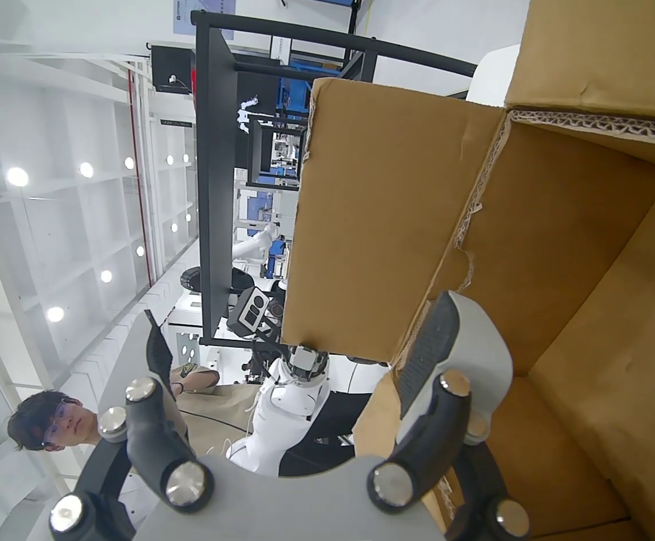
measured depth of the spot at (411, 325) (centimeters) ... 26.4
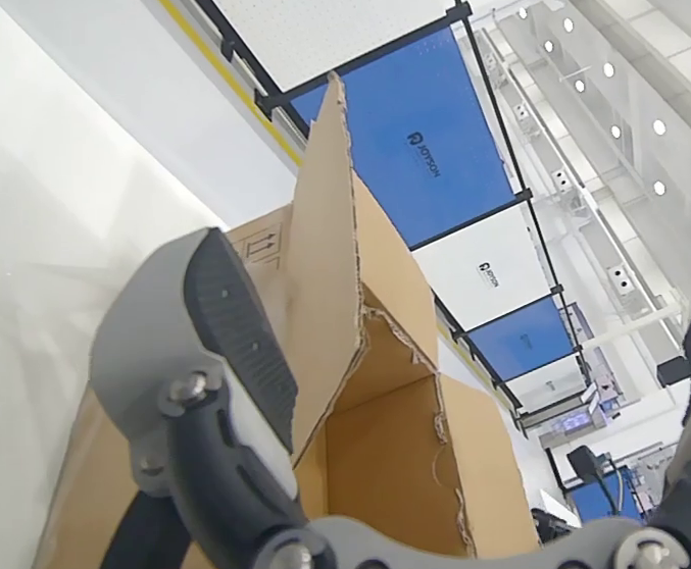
measured depth of the spot at (72, 487) (centimeters) ... 34.0
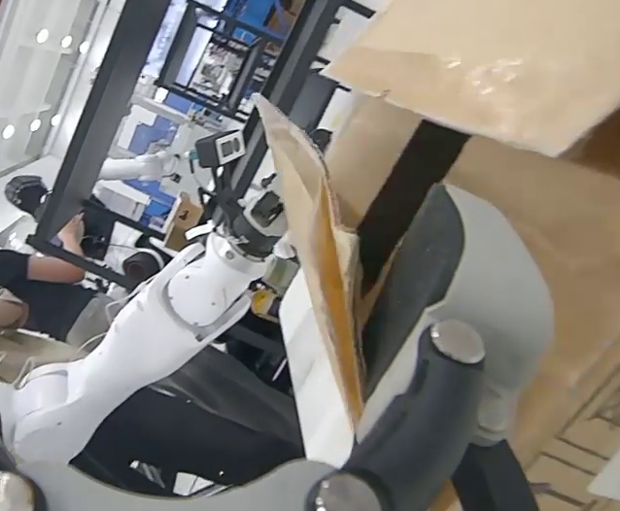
measured depth of the spot at (122, 51) (centimeters) ... 79.9
